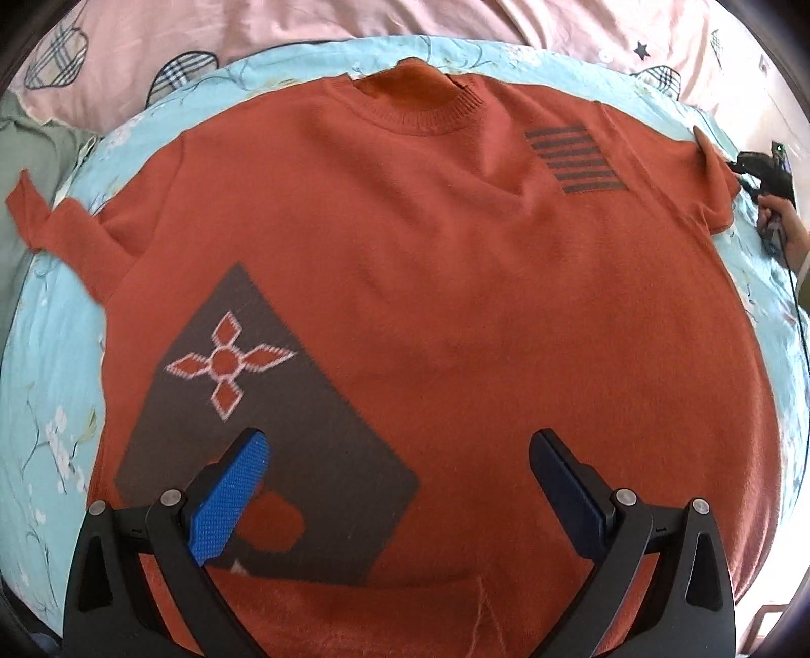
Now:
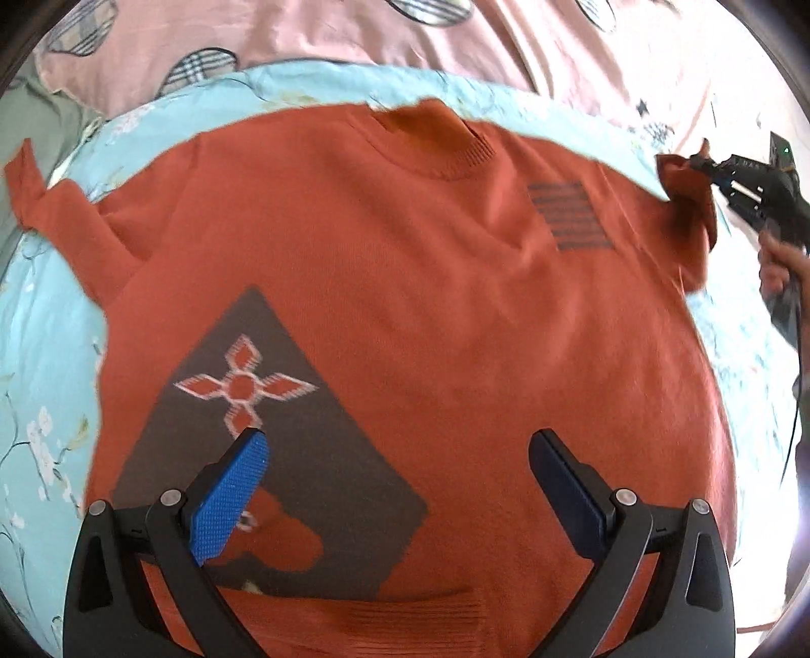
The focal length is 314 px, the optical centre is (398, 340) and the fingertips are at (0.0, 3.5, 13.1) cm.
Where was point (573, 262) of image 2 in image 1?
[582, 206]
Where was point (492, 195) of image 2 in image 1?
[486, 144]
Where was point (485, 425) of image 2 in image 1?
[486, 385]
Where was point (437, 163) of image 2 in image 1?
[423, 120]
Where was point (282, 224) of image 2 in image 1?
[265, 200]
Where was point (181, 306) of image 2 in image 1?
[172, 293]
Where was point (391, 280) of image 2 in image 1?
[377, 241]
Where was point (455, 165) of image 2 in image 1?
[442, 119]
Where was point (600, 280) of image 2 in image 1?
[614, 221]
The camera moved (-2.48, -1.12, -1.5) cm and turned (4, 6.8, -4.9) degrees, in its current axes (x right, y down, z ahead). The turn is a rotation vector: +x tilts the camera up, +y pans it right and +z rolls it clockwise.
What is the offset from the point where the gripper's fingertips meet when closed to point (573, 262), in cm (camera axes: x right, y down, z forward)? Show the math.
In image 1: (582, 206)
Lens distortion: too large to triangulate
Depth by eye ≈ 22.5 cm
Right of the camera ≈ 14.5 cm
Down from the camera ≈ -6.4 cm
Offset = (right, down, depth) - fingertips = (14.5, -6.4, 22.5) - (0.0, 3.5, 13.1) = (14.5, -9.9, 9.4) cm
Between the fingers? no
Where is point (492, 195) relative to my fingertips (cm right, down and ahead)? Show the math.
In image 1: (486, 144)
Lens distortion: too large to triangulate
Depth by eye ≈ 24.6 cm
Right of the camera ≈ 8.3 cm
Down from the camera ≈ -12.8 cm
Offset = (right, down, depth) - fingertips = (8.3, -12.8, 24.6) - (0.0, 3.5, 13.1) = (8.3, -16.3, 11.5) cm
Between the fingers? no
